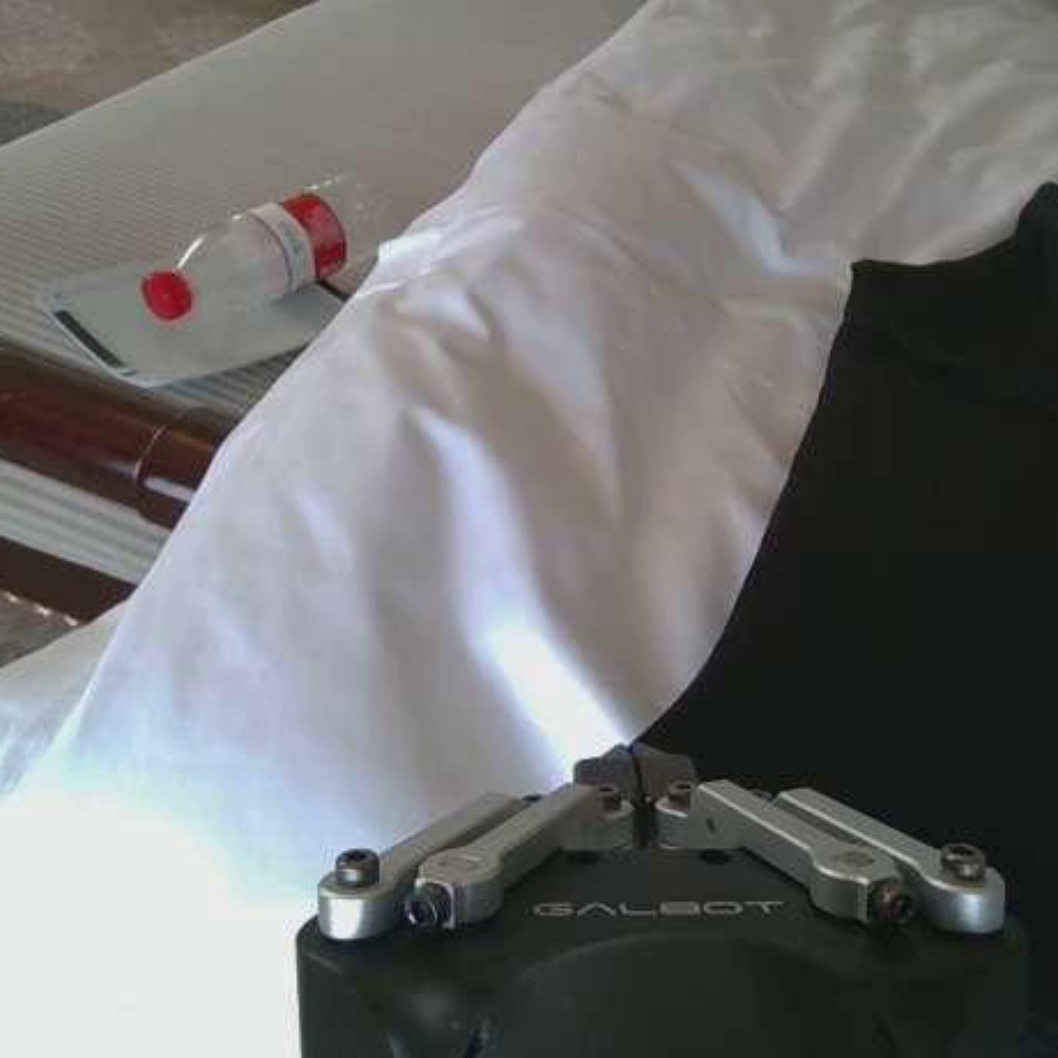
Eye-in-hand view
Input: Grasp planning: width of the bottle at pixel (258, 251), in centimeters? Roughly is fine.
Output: It measures about 6 cm.
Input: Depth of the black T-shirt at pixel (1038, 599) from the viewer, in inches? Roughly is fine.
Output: It's roughly 16 in from the lens.
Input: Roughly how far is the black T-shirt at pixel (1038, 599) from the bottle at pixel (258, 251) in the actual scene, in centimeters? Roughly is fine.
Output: I get 56 cm.
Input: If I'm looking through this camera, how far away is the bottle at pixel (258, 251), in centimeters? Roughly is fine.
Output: Close to 65 cm.
